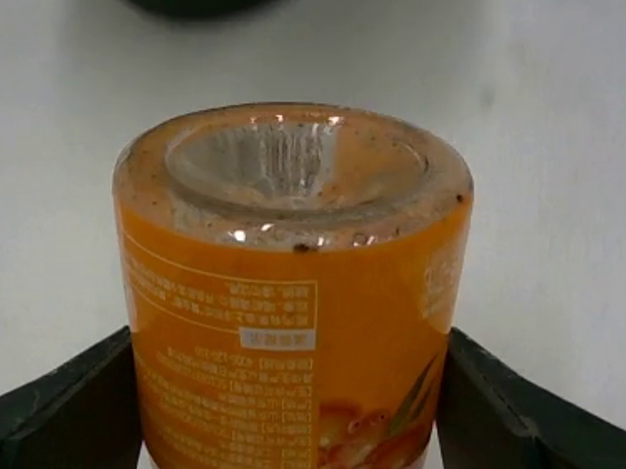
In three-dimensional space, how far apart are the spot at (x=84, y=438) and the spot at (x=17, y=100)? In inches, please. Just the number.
15.6

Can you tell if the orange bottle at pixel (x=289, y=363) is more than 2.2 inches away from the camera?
yes

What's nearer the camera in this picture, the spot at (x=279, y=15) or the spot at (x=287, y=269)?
spot at (x=287, y=269)

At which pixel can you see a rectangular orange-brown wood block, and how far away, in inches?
not found

